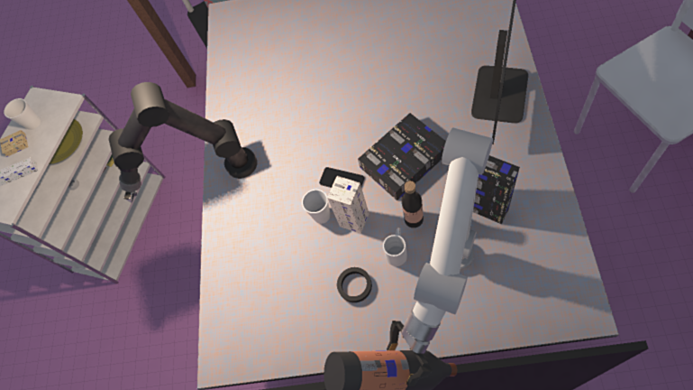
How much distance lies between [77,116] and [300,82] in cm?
106.8

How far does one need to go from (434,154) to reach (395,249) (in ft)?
1.066

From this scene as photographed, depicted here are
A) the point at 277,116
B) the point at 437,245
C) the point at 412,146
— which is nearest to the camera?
the point at 437,245

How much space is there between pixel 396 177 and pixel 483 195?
11.32 inches

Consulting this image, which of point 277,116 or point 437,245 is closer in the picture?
point 437,245

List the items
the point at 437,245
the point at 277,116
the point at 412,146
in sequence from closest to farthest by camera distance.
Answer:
the point at 437,245 < the point at 412,146 < the point at 277,116

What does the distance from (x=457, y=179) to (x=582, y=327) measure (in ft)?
2.274

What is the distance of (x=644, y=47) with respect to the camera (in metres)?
2.243

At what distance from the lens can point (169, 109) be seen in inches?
59.63

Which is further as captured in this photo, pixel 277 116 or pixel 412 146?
pixel 277 116

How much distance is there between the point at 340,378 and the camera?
1.077 meters

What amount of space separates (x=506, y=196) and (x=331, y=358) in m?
0.675

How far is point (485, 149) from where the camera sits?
109.4 centimetres

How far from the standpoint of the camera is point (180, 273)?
2639mm

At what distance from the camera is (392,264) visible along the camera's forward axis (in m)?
1.633

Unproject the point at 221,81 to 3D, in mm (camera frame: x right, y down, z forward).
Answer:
(-469, -423, 2065)

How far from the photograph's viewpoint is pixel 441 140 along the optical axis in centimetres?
173.9

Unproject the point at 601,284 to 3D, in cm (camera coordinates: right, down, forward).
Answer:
(71.9, 25.3, 152.6)

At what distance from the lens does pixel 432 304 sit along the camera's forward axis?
1.070 meters

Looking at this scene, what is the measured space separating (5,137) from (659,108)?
2559 mm

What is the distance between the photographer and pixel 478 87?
6.115 ft

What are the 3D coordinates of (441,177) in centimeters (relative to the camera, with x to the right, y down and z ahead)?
(30.4, -5.6, 175.0)
